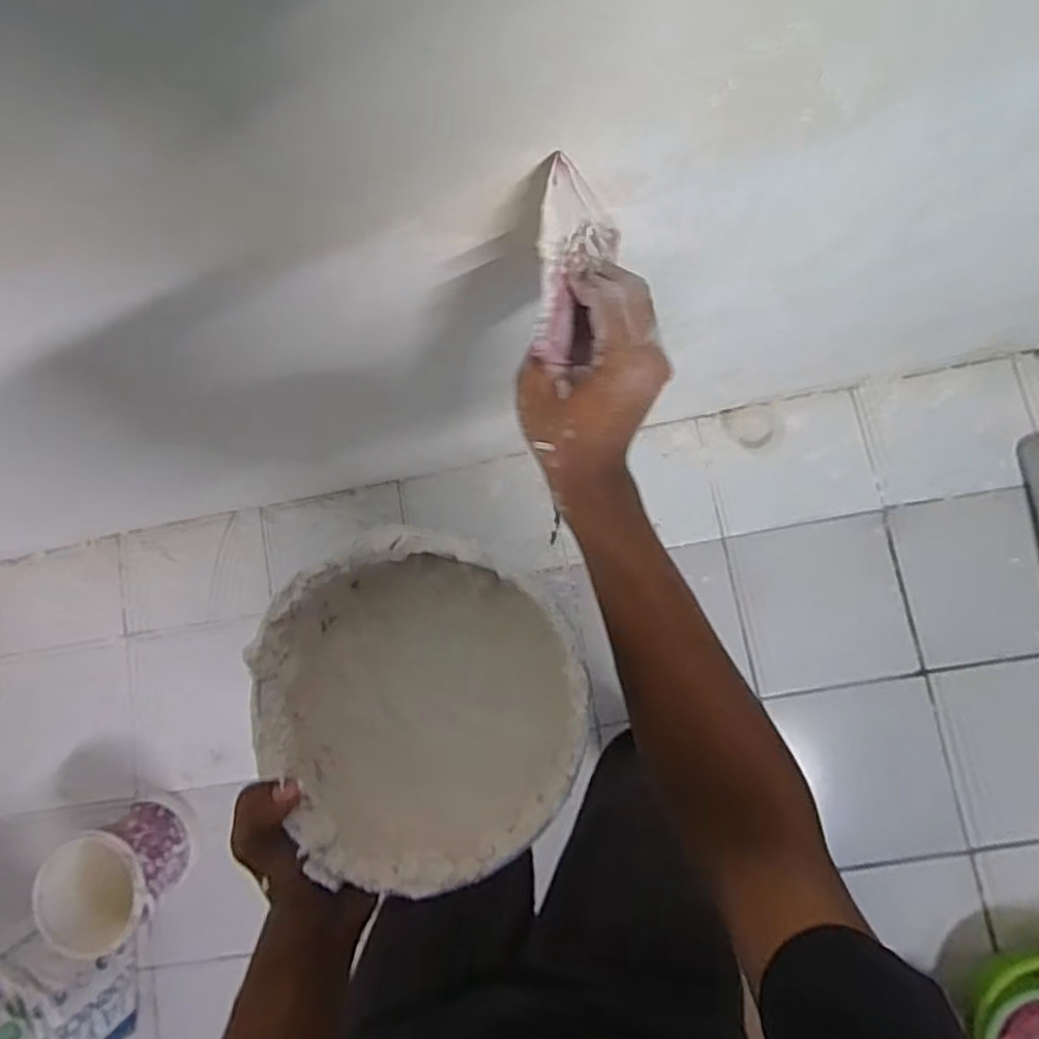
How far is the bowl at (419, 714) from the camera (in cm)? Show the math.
Opposite edges: (419, 530), (419, 899)
True span ≈ 22.1 cm
Span in pixels = 899 − 530 = 369 px
Focal length ≈ 680 px
Depth = focal length × true span / span in pixels = 680 × 22.1 / 369 = 40.7 cm
